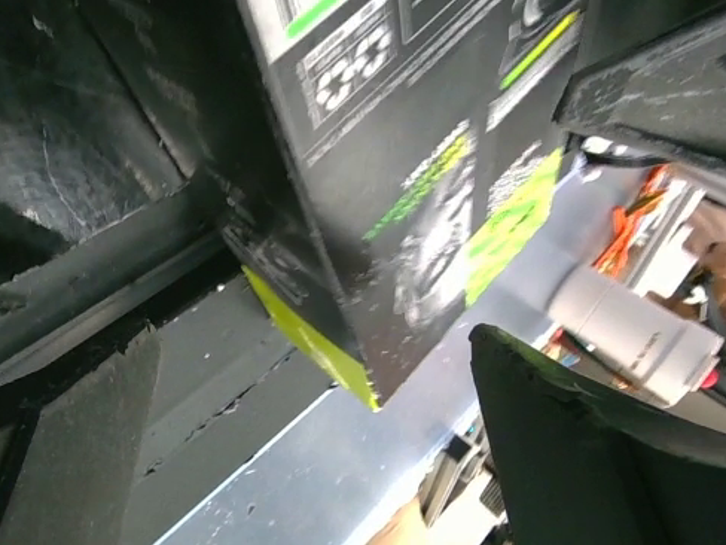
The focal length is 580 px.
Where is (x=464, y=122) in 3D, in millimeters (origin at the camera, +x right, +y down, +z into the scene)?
(21, -32, 123)

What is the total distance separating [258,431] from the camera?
0.259 metres

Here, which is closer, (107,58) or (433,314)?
(107,58)

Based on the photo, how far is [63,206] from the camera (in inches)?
4.83

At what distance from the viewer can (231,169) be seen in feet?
0.365

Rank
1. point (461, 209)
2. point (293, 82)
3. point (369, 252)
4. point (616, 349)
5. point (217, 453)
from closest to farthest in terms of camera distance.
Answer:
point (293, 82), point (369, 252), point (461, 209), point (217, 453), point (616, 349)

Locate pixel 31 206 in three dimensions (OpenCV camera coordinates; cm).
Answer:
(-7.0, -1.4, 11.7)

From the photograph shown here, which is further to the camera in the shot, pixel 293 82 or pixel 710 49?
pixel 710 49

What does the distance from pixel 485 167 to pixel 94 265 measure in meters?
0.103

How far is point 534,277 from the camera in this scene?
53.7cm

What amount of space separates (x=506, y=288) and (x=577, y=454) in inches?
15.45

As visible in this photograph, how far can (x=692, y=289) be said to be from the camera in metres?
1.325

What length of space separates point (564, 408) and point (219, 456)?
18.1 centimetres

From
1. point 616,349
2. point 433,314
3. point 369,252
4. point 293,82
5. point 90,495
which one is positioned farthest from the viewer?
point 616,349

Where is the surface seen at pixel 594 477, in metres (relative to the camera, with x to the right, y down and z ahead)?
(0.034, 0.030, 0.089)

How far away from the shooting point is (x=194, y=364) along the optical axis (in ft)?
0.637

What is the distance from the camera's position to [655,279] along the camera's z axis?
1.353 m

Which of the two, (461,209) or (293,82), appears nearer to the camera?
(293,82)

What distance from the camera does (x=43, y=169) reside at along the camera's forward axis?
0.375 feet

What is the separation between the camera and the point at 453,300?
19.2 cm

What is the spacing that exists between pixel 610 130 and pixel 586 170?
1.085 ft

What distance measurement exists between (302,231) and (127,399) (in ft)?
0.178

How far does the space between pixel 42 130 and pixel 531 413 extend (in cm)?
11.0
